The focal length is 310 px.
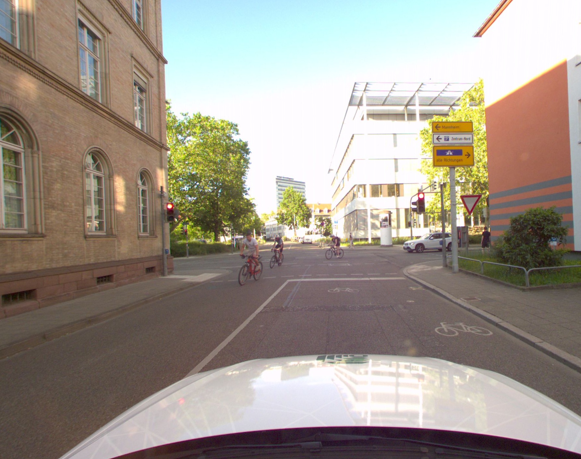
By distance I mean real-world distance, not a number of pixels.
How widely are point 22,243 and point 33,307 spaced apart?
148 cm

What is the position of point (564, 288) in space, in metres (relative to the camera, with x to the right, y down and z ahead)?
(6.53, 1.38, 6.53)

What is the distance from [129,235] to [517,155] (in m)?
16.9

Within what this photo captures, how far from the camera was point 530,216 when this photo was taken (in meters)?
7.56

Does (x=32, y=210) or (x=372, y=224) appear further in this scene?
(x=372, y=224)

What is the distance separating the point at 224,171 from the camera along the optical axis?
34.6 meters

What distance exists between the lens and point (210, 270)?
18284mm

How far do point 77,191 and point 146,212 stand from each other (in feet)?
15.0

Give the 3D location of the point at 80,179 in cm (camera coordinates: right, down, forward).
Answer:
(-603, -145, 1041)

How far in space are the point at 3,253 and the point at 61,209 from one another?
2008 mm

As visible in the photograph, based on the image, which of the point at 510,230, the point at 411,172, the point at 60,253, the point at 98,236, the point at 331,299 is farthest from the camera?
the point at 411,172

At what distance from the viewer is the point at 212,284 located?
1237 centimetres

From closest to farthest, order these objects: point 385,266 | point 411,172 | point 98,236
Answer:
point 98,236
point 385,266
point 411,172

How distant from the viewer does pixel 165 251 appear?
15.0 m

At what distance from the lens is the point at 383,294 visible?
8066 millimetres

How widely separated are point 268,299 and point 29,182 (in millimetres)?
6524

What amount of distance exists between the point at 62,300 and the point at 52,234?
1.73 meters

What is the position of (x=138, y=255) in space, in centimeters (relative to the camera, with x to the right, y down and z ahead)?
(-580, 103, 1350)

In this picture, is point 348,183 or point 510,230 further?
point 348,183

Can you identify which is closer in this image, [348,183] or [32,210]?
[32,210]

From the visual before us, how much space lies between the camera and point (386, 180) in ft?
151

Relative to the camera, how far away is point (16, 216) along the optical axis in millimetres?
8721

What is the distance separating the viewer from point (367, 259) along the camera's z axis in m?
18.7
